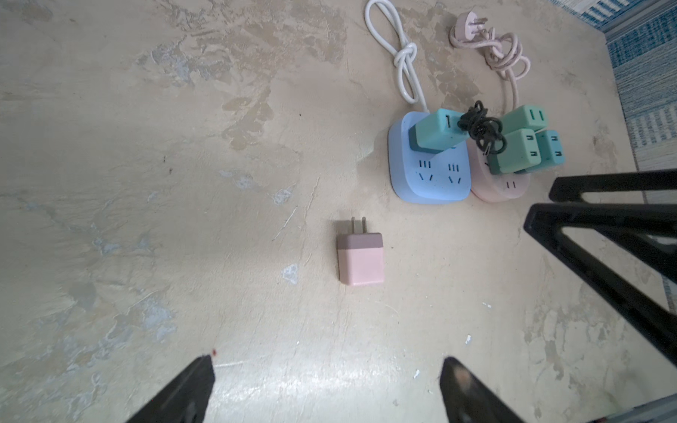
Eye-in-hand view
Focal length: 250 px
the blue power strip @ [430, 177] observed depth:
29 cm
viewer distance to the pink round power strip @ [503, 190]:
33 cm
farther item, the spot at [123, 25] vs the spot at [575, 137]:
The spot at [575, 137]
the blue power strip @ [430, 177] / the pink round power strip @ [503, 190] distance:
12 cm
the spot at [33, 242] distance to camera:
17 cm
the spot at [33, 242] / the spot at [123, 25] distance:
19 cm
the spot at [443, 393] vs the spot at [171, 174] nearer camera:
The spot at [443, 393]
